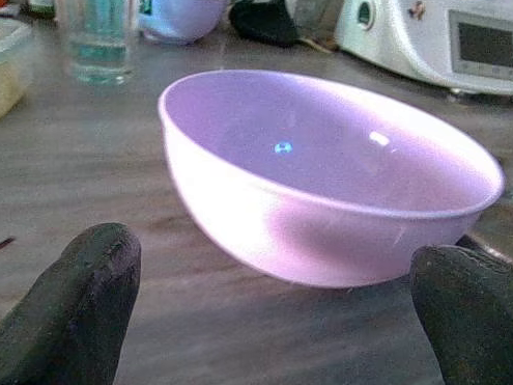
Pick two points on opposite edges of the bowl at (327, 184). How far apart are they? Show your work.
Physical size ≈ 11.4 cm
Endpoints: (165, 147), (476, 219)
Size in pixels = √((476 − 165)² + (219 − 147)²) = 319 px
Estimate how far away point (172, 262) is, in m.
0.186
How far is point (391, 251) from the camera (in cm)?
13.8
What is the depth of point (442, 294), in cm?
8.7
